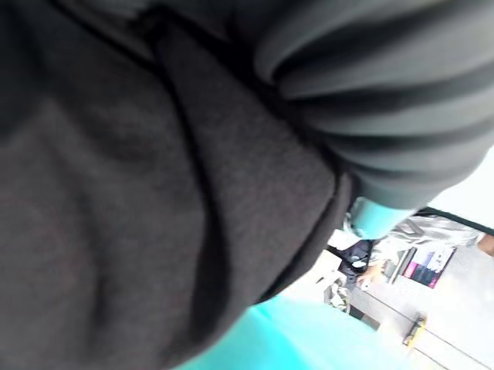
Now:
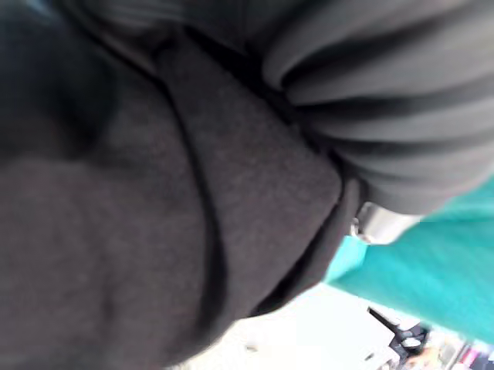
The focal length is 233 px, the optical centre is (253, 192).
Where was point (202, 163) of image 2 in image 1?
moved
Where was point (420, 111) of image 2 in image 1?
moved
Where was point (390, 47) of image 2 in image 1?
on the gripper
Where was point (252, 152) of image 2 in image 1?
moved
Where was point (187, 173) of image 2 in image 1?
moved
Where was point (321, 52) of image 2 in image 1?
on the gripper
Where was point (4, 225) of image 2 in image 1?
out of view
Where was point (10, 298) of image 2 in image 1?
out of view
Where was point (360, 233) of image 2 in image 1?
on the gripper
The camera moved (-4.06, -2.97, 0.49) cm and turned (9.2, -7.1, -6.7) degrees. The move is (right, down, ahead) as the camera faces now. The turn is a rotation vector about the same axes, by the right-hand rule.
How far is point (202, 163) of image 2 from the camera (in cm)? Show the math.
In image 1: it moved, so can't triangulate
Depth by eye ~ 6.4 cm
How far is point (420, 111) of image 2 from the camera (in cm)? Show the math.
In image 1: it moved, so can't triangulate
Depth by eye ~ 5.8 cm
